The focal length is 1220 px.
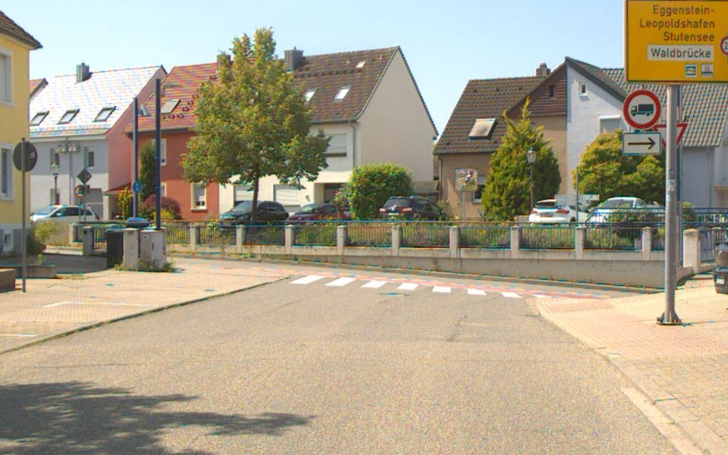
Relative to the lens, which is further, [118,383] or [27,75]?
[27,75]

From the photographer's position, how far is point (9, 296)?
24.1 metres

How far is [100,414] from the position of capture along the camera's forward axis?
9.67m

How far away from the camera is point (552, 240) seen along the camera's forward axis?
46.7m

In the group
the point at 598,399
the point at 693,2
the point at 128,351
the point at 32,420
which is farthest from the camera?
the point at 693,2

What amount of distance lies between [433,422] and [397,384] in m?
2.01

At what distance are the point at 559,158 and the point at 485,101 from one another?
768 cm

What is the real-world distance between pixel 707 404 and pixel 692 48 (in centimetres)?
987

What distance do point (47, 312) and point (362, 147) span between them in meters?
56.0

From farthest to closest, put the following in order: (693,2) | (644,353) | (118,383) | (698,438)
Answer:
(693,2) → (644,353) → (118,383) → (698,438)

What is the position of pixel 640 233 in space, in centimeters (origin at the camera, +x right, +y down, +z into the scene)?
(1039, 21, 4548)

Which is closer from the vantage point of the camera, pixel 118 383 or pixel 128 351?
pixel 118 383

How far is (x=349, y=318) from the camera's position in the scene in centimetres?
2160

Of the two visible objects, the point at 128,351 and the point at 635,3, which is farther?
the point at 635,3

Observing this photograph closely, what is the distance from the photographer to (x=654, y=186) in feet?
194

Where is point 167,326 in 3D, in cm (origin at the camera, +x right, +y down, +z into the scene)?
(-301, 145, 1905)

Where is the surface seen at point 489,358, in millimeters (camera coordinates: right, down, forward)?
(1372, 1362, 13324)

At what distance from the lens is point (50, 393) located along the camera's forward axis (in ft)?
36.4

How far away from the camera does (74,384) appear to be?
1188cm

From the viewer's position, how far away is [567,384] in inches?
434

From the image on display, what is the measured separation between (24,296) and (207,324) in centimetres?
617

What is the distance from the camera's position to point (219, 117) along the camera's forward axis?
5507 centimetres

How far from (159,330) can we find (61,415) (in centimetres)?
841
